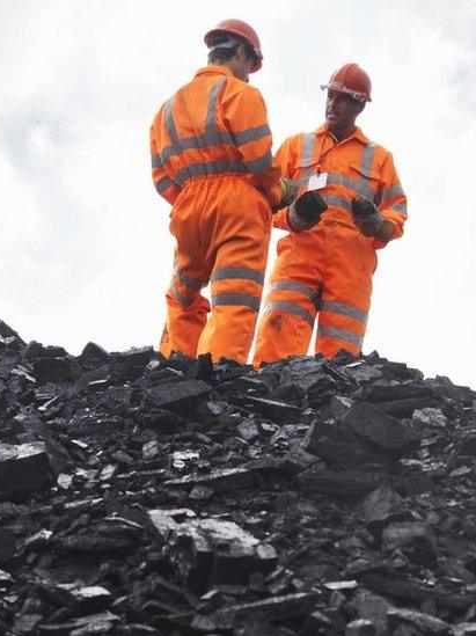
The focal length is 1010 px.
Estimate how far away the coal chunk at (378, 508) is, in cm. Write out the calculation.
Opposite edges: (360, 518), (399, 495)
True size: about 22.6 cm
Apparent size = sqrt((399 - 360)^2 + (518 - 495)^2) = 45 px
Depth = focal length * true size / apparent size = 1010 * 22.6 / 45 = 507.2 cm
